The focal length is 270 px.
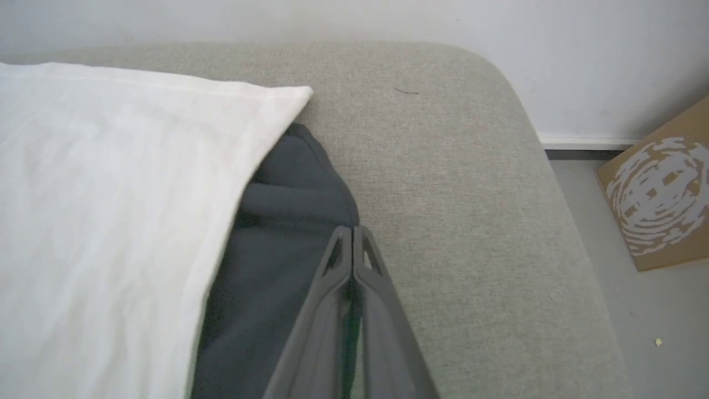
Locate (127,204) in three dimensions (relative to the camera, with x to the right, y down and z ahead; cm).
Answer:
(-13.1, 0.4, 15.4)

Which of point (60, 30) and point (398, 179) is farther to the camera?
point (60, 30)

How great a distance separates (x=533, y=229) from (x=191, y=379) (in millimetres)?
214

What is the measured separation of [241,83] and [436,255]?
192mm

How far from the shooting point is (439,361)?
0.445ft

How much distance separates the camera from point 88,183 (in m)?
0.159

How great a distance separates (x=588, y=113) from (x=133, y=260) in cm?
72.5

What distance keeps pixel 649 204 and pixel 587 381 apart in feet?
1.930

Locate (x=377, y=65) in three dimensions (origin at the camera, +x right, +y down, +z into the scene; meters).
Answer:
(0.022, -0.121, 0.248)

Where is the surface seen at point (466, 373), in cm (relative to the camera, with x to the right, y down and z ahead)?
(5.8, 8.9, 13.5)

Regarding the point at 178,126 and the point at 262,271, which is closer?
the point at 262,271

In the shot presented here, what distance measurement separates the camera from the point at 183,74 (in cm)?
22.4

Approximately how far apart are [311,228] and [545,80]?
1.645 ft

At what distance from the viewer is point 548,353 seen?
0.144 meters

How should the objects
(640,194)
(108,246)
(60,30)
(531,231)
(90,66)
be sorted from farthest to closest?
(640,194)
(60,30)
(90,66)
(531,231)
(108,246)

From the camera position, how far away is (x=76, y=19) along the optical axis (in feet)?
1.045

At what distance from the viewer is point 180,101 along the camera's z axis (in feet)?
0.650

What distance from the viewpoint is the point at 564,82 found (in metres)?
0.450

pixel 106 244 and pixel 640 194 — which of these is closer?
pixel 106 244

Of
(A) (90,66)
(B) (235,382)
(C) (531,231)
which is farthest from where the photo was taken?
(A) (90,66)

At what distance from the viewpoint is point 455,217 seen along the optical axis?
0.176 m

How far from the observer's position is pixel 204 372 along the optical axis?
12.0 centimetres

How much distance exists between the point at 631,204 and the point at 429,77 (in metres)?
0.598
